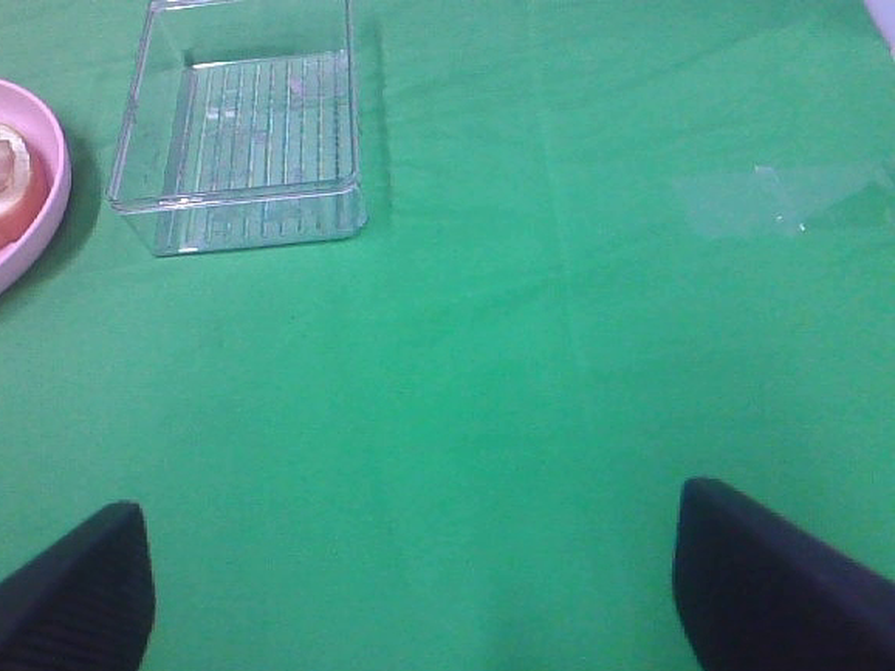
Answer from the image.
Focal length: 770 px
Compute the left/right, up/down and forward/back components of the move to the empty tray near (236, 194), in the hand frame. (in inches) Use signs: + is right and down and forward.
-3.1, +0.0, +12.0

